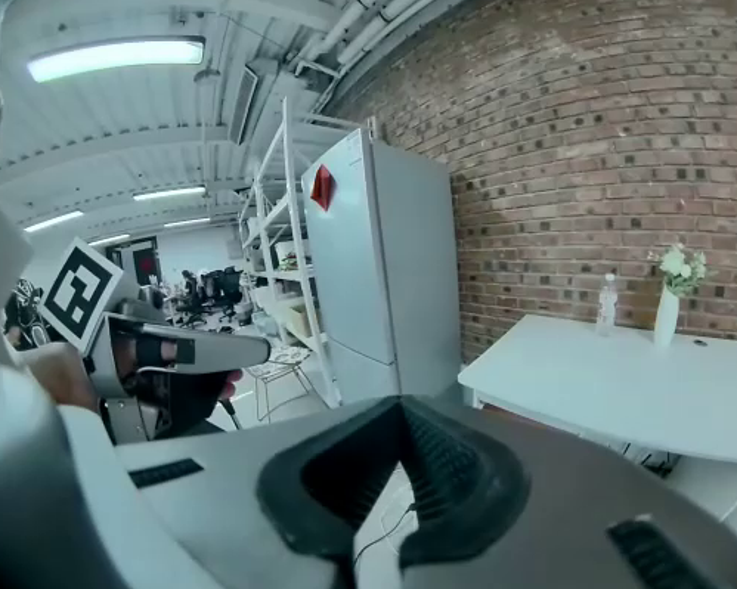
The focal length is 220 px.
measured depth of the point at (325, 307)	1097 millimeters
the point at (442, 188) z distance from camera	928 millimeters
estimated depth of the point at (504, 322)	970 millimeters
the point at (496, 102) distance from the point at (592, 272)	861 millimeters
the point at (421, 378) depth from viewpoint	952 millimeters
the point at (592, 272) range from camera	596 millimeters
